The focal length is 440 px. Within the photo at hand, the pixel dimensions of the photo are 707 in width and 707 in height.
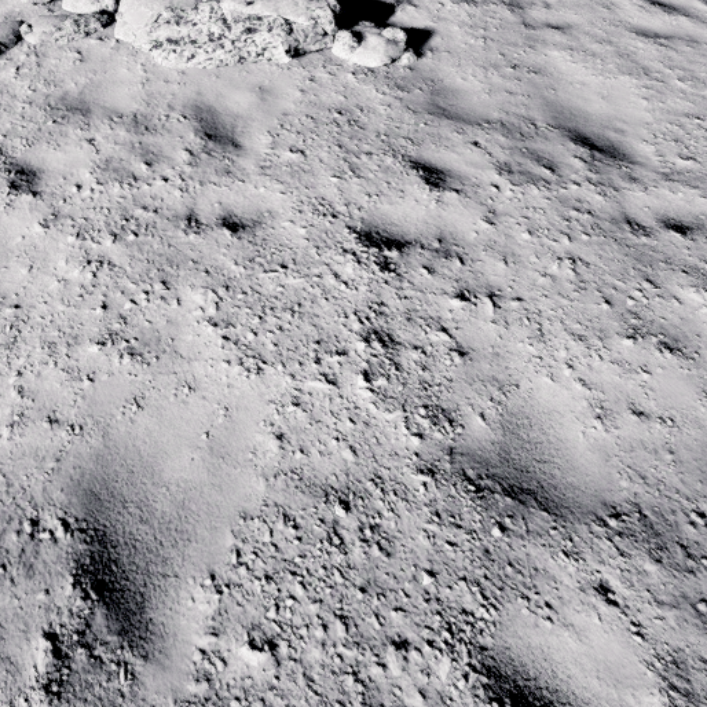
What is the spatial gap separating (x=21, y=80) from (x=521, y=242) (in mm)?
6105

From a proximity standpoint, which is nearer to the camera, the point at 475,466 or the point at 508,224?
the point at 475,466

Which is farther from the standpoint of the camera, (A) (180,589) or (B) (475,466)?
(B) (475,466)

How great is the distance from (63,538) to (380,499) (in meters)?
1.95

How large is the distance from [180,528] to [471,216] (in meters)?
3.46

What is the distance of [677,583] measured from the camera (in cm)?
257

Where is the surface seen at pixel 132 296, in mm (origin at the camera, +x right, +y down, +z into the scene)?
(-1837, -483, 3646)

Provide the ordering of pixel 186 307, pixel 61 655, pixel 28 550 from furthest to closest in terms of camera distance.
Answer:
1. pixel 186 307
2. pixel 28 550
3. pixel 61 655

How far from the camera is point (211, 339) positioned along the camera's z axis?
136 inches

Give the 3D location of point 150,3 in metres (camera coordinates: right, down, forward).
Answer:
(-2.63, -4.55, 5.51)

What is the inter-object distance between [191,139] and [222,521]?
3913 millimetres

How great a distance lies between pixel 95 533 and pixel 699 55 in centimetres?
871

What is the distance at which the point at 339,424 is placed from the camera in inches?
122

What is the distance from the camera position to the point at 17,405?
10.5 ft

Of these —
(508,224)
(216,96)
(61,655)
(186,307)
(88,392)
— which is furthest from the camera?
(216,96)

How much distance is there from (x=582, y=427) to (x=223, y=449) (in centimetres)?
248

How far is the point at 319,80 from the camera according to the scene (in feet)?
17.2

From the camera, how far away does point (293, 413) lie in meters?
3.15

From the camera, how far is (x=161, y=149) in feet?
14.9

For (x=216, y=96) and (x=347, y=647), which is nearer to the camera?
(x=347, y=647)

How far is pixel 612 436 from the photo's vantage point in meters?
3.05

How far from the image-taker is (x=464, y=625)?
2.47 metres

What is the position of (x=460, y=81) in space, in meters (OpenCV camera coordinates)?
(1.33, -3.40, 5.34)
